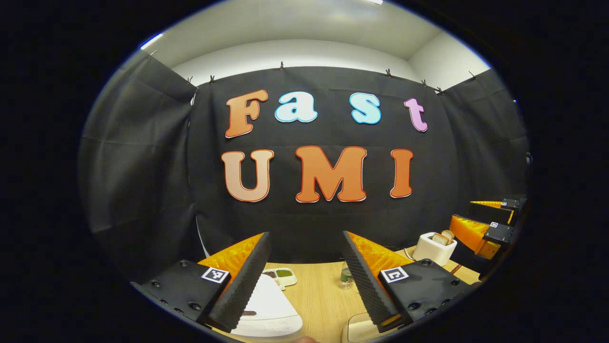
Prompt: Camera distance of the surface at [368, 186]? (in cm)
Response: Somewhere near 76.2 cm.

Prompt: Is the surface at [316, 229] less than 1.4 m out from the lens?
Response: Yes.

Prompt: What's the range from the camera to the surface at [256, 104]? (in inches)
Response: 33.6 in or so.

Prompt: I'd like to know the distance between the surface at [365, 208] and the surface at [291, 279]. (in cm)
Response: It comes to 55.0 cm.

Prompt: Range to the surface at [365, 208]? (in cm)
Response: Its depth is about 75.4 cm.

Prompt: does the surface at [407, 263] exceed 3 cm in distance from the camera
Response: Yes.

